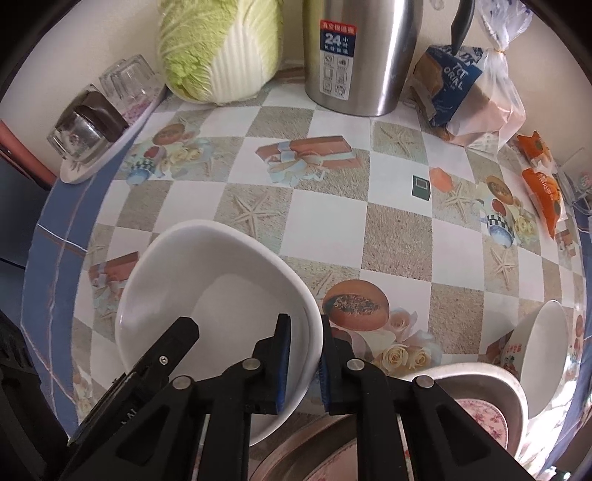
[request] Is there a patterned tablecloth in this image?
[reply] Yes
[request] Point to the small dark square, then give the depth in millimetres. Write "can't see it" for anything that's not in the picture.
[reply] <421, 188>, 192 millimetres
